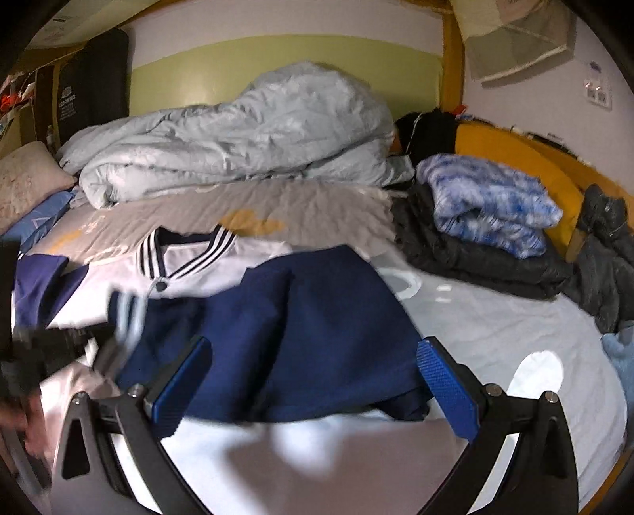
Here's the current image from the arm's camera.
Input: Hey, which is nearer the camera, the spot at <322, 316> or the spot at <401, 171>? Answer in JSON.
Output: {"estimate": "spot at <322, 316>"}
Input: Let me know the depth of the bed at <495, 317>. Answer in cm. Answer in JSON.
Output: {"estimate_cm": 23.4}
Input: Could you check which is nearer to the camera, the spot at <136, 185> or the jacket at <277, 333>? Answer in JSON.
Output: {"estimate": "jacket at <277, 333>"}
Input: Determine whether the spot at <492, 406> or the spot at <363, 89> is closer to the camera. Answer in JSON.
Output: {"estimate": "spot at <492, 406>"}
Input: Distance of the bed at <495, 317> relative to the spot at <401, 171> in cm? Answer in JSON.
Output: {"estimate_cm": 49.6}
